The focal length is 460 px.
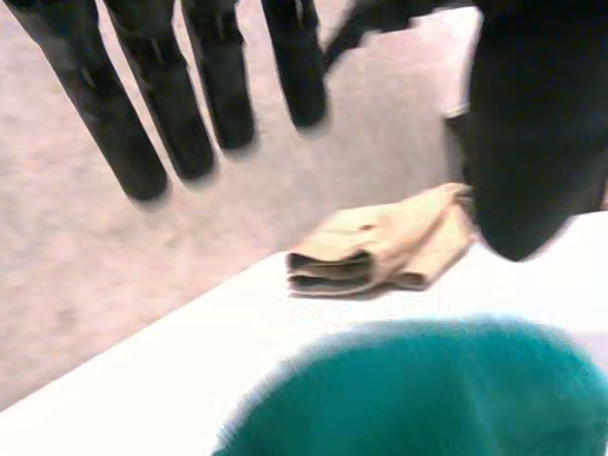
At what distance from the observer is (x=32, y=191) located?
0.614 m

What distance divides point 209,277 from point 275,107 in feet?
1.345

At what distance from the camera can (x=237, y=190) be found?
2.943ft

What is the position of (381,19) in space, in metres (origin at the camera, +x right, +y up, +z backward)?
(0.049, 0.134, -0.298)

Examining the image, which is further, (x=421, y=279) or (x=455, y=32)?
(x=455, y=32)

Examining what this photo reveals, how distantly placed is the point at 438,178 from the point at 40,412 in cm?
139.5

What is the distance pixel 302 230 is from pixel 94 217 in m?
0.470

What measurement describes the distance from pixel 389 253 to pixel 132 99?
0.495m

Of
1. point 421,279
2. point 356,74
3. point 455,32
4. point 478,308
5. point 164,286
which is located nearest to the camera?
point 478,308

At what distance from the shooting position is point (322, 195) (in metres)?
1.098

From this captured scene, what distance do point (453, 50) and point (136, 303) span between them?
1628 mm

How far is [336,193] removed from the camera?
1144mm

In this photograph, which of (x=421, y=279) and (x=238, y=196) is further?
(x=238, y=196)

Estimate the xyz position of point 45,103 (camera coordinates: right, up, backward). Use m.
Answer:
(-0.365, 0.177, -0.640)

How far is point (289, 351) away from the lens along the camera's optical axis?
1.527 ft

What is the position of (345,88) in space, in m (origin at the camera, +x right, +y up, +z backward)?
(0.109, 0.367, -1.229)

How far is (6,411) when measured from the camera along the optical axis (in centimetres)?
55.0

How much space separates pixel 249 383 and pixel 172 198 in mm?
445

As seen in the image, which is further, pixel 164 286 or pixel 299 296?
pixel 164 286

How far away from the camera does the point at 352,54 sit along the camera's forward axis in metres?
1.273

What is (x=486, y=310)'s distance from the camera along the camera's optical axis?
429 millimetres

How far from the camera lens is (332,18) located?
3.961 feet

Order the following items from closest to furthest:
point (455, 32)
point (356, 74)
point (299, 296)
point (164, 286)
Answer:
1. point (299, 296)
2. point (164, 286)
3. point (356, 74)
4. point (455, 32)
